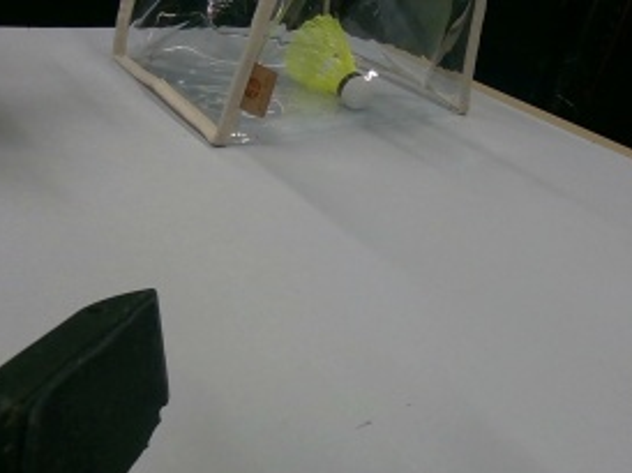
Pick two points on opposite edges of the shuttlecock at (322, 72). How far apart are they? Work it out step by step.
Real span ≈ 4.9 cm
Endpoints: (305, 85), (350, 53)
Span in the image = √((350 − 305)² + (85 − 53)²) = 55 px
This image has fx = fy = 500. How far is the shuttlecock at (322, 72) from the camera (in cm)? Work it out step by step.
Depth = focal length × real span / span in the image = 500 × 4.9 / 55 = 44.5 cm
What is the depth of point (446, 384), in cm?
20.0
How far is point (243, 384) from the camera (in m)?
0.18
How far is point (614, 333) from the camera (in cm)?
24.1
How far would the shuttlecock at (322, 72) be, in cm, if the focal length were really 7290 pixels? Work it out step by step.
Depth = focal length × real span / span in the image = 7290 × 4.9 / 55 = 649.5 cm
